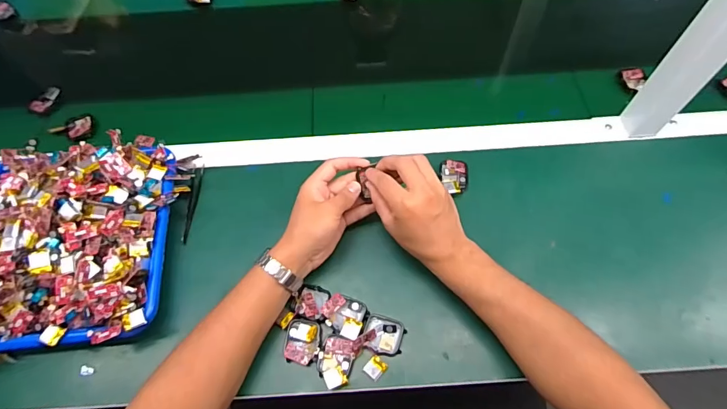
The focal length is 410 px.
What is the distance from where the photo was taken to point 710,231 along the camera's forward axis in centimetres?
49.4

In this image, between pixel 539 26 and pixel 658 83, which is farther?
pixel 539 26

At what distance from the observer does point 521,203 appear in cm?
53.2

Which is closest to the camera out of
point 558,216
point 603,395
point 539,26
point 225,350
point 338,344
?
point 603,395

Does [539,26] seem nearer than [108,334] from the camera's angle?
No

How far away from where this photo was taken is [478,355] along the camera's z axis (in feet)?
1.468

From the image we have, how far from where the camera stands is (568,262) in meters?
0.492

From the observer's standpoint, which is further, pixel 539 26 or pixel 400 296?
pixel 539 26

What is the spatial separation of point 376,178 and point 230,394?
0.266 metres

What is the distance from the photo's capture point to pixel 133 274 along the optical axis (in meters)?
0.464

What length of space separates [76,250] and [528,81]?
24.88 inches

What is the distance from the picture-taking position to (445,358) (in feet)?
1.480

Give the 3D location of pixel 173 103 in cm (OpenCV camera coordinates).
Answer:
(-29.0, -15.5, 63.4)

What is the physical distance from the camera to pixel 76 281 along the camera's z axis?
0.446 meters

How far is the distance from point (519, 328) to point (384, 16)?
60.5 centimetres

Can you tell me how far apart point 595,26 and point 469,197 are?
0.530 m

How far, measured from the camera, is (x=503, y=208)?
53.2 cm

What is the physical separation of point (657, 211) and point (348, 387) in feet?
1.431

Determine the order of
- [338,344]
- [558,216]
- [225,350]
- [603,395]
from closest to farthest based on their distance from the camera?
[603,395]
[225,350]
[338,344]
[558,216]

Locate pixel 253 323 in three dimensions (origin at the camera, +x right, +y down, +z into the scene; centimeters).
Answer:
(-11.3, 12.2, 42.6)

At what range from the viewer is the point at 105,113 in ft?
2.022

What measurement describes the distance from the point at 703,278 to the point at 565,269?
0.503 ft

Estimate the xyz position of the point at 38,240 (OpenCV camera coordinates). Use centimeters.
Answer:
(-34.9, 3.8, 44.9)
